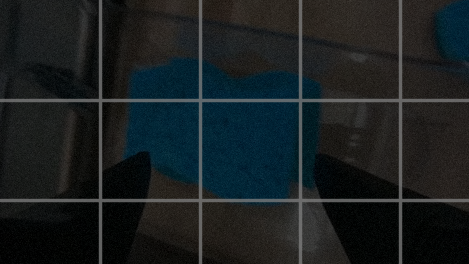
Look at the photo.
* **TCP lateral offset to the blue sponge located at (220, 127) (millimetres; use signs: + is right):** -6
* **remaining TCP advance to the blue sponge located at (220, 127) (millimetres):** 48
